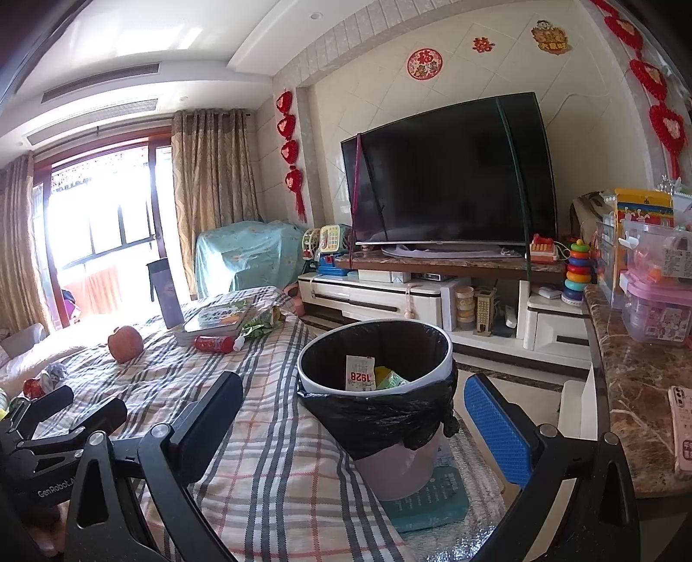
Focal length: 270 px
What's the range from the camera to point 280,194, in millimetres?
2535
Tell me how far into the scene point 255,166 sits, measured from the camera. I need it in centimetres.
265.7
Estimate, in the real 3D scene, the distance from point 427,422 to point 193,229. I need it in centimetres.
270.2
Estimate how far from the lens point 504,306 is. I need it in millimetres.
1195
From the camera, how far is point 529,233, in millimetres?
895
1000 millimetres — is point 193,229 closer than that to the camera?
no
